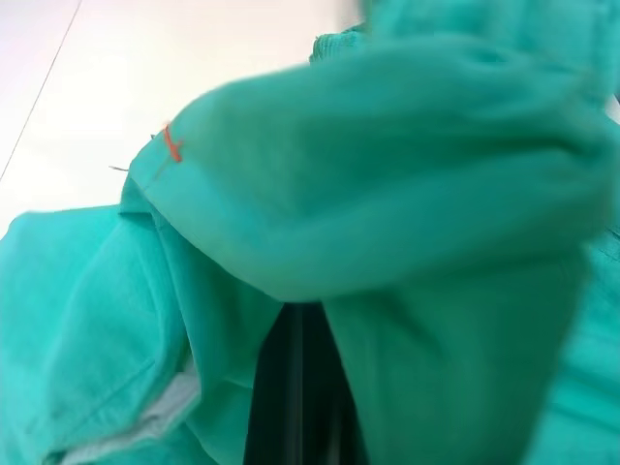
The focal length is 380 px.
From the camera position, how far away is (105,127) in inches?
10.26

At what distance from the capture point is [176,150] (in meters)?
0.08

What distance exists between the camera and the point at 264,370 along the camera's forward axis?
71mm

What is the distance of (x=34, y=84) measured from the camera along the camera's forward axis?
29.7 cm

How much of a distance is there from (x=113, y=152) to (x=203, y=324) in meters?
0.21

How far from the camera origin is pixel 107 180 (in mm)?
236

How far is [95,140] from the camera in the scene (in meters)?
0.26

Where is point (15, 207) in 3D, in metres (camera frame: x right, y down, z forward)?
(-0.183, -0.017, 0.236)

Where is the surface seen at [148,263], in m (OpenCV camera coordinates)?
(-0.037, 0.006, 0.087)

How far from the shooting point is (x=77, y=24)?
13.05 inches

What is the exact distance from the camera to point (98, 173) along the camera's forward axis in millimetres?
240

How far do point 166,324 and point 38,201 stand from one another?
211 mm

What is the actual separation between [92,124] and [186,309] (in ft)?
0.80

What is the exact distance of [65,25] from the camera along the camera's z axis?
0.33 m

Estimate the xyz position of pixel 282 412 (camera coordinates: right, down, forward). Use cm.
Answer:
(-0.5, 3.0, 6.4)
